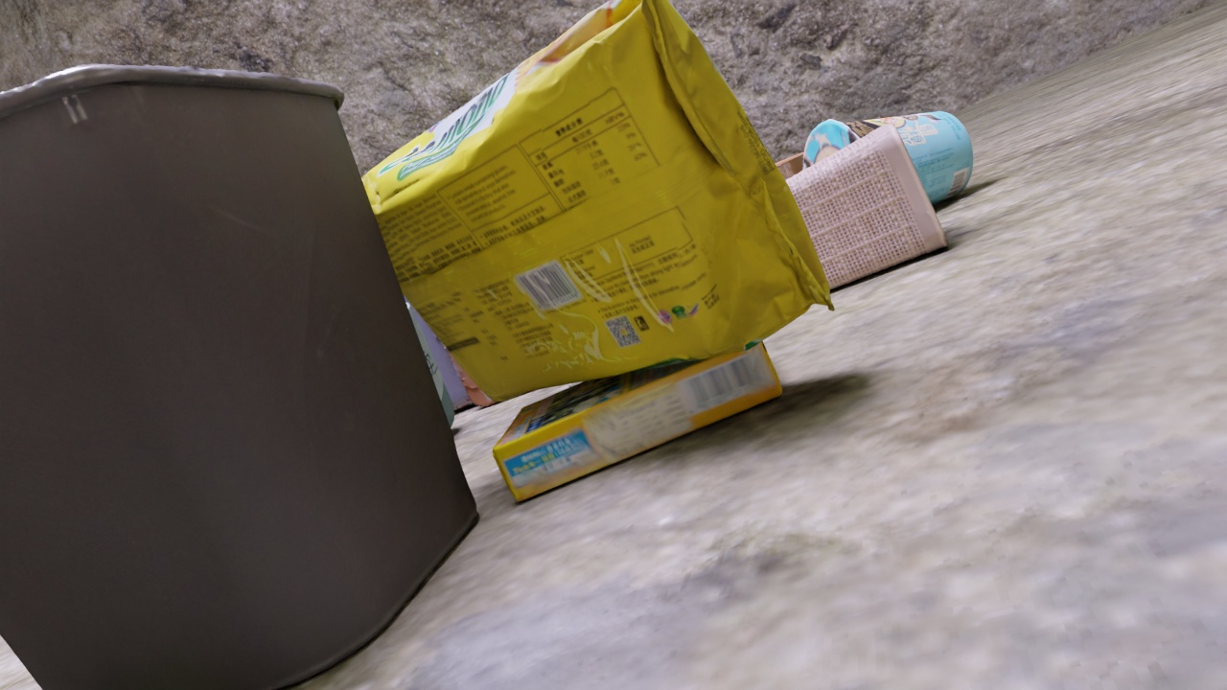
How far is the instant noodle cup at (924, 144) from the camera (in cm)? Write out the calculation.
Edges: (812, 129), (971, 174)
Real span ≈ 14.9 cm
Apparent span = √((971 - 812)² + (174 - 129)²) = 165 px
Focal length ≈ 880 px
Distance from the camera = focal length × real span / apparent span = 880 × 14.9 / 165 = 79.5 cm
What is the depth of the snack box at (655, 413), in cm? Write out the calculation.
Edges: (496, 464), (767, 353)
Real span ≈ 15.0 cm
Apparent span = √((767 - 496)² + (464 - 353)²) = 293 px
Distance from the camera = focal length × real span / apparent span = 880 × 15.0 / 293 = 45.1 cm
